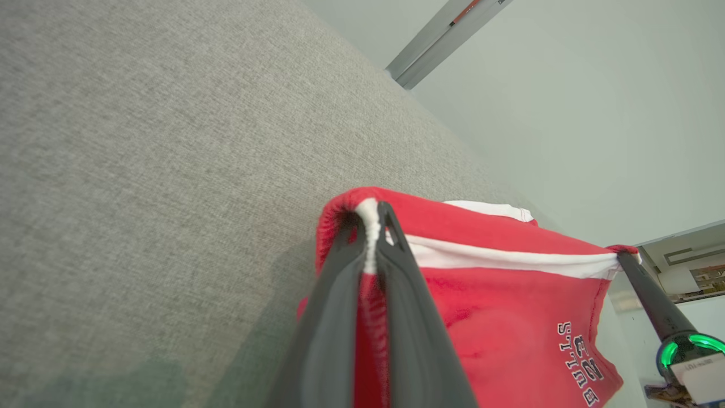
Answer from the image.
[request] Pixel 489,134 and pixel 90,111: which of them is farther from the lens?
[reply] pixel 489,134
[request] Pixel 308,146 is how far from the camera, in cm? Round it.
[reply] 16
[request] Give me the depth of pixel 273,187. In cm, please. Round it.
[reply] 14
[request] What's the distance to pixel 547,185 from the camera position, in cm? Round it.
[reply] 77
